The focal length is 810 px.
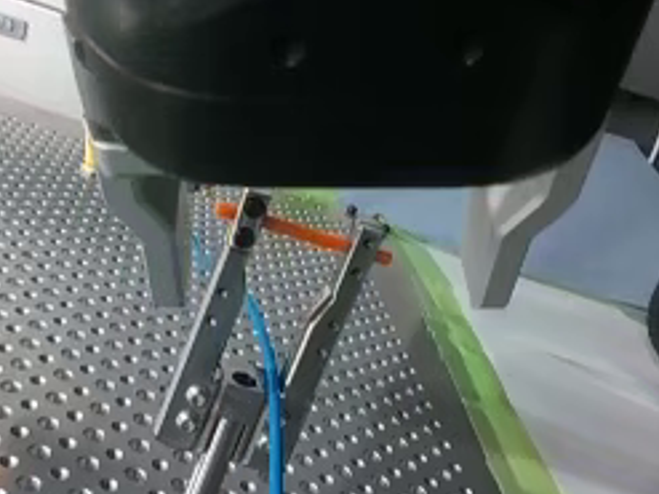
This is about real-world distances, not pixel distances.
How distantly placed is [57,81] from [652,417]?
3.049 ft

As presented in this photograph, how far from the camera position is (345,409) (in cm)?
45.0

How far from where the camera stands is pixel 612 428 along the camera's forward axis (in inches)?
23.36

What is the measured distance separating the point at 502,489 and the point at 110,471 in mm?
214

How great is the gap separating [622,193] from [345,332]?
75.7 centimetres

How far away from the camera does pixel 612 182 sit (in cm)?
119.8

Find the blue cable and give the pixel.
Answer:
[268,367]

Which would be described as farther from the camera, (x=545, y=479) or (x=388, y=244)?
(x=388, y=244)

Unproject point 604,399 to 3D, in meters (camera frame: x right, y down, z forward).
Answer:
(0.213, 0.118, 0.650)

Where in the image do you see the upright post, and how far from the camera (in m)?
[225, 399], 0.178 m

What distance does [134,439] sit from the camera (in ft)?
1.158

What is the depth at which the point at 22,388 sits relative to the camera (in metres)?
0.355

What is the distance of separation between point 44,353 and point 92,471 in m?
0.086

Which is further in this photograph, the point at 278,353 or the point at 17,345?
the point at 278,353

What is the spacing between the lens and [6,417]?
1.088ft

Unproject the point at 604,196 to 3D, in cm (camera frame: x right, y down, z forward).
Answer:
(37.6, -7.0, 115.1)

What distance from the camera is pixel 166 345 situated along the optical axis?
43.8cm

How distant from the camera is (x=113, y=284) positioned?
0.484 metres
